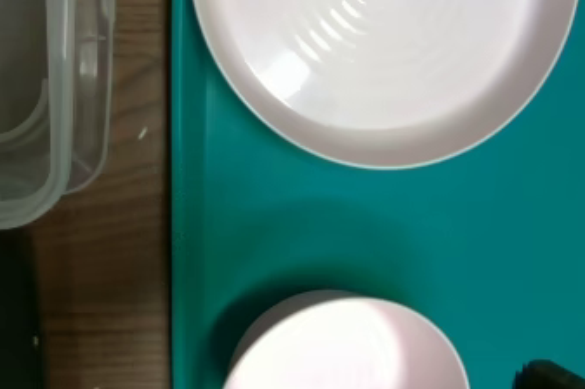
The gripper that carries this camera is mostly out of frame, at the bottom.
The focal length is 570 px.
The teal tray near (497,238) is to the right of the end effector, true? (yes/no)

yes

How much reach is still needed along the approach axis to get level with the teal tray near (497,238) in millimeters?

190 millimetres

